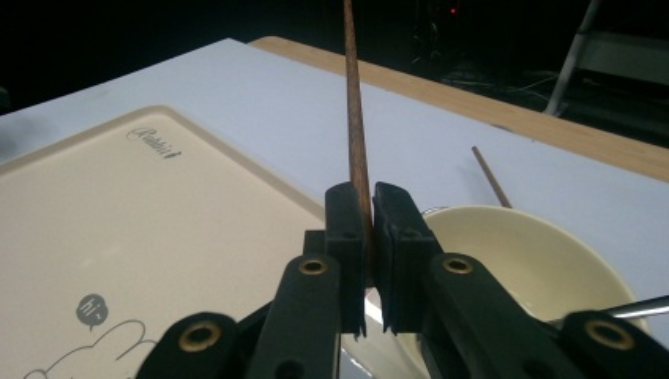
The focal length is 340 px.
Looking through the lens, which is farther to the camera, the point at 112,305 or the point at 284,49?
the point at 284,49

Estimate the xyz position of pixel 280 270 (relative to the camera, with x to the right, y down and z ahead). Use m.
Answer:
(-0.042, 0.064, 0.269)

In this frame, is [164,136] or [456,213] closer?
[456,213]

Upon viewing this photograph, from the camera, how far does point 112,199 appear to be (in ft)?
1.127

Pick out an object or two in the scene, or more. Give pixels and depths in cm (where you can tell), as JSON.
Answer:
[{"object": "brown wooden chopstick", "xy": [354, 135]}, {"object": "cream bowl", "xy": [505, 261], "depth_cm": 21.9}]

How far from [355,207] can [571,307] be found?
17.4cm

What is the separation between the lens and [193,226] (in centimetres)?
30.9

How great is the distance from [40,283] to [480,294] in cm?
34.3

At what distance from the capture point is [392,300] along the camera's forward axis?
7.9 cm

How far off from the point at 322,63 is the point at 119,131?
1.122 feet

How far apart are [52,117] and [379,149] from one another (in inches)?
18.65

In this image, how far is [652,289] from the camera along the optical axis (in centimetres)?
24.0

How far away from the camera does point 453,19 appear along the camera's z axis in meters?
1.843

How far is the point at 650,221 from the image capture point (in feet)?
0.930

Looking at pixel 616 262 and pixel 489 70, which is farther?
pixel 489 70

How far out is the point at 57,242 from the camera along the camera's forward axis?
305 mm

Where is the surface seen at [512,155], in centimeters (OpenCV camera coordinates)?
(18.8, -3.6, 36.0)

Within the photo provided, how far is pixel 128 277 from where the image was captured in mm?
273
